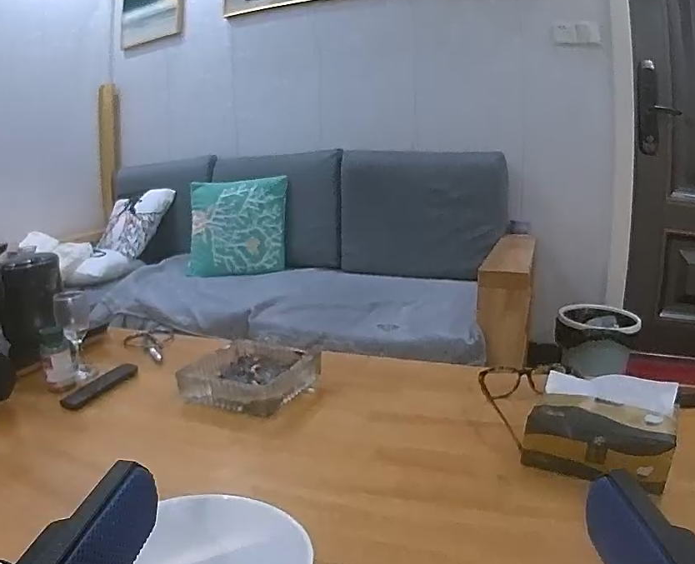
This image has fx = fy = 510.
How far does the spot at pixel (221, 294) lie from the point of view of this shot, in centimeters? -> 163.7 cm
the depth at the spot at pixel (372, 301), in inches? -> 61.6 in
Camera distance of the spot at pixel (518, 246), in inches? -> 59.3 in
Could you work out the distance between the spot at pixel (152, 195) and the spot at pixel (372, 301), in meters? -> 1.190 m
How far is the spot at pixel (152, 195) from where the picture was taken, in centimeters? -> 214.5 cm
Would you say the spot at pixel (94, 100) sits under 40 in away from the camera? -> no
